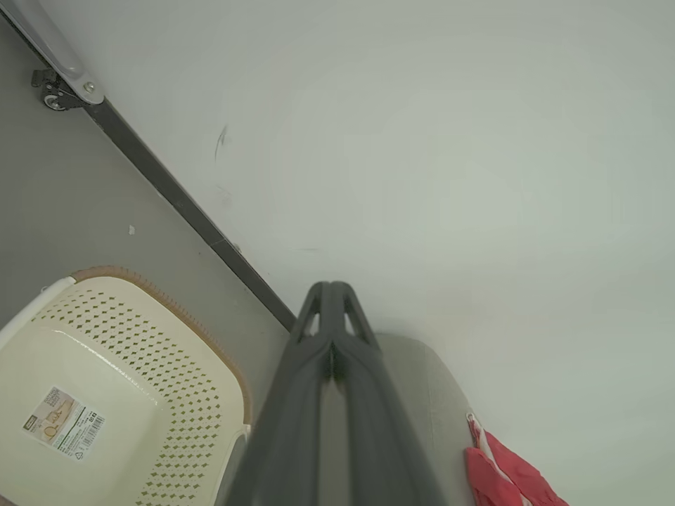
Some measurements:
Of the clothing at x=506, y=471 and pixel x=255, y=54, the more remote from the camera is the clothing at x=506, y=471.
Between pixel x=82, y=386 and pixel x=193, y=154, the lens is nearest to pixel x=82, y=386.
The camera is separated from pixel x=78, y=78 by 18.0 inches.
The estimated distance from pixel x=168, y=99 to the clothing at x=506, y=471 is 30.7 inches.
The camera sees pixel x=69, y=474 at a depth of 14.8 inches.
Pixel x=69, y=474 and pixel x=193, y=154 are 18.0 inches apart.
